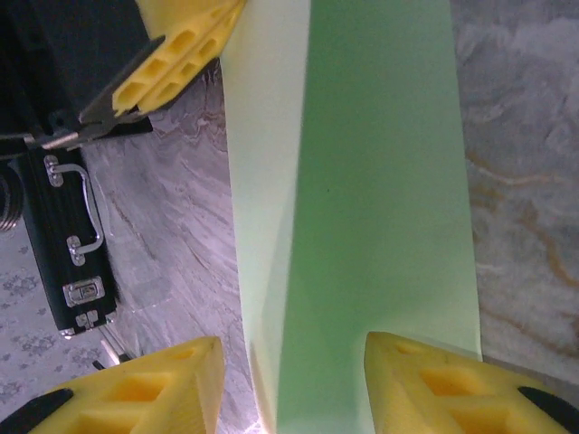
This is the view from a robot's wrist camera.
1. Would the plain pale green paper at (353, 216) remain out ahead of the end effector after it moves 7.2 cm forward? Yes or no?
No
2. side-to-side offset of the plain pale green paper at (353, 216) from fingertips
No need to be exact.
Right: 2 cm
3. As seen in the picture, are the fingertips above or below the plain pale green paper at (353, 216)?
Below
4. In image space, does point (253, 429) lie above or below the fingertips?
Below
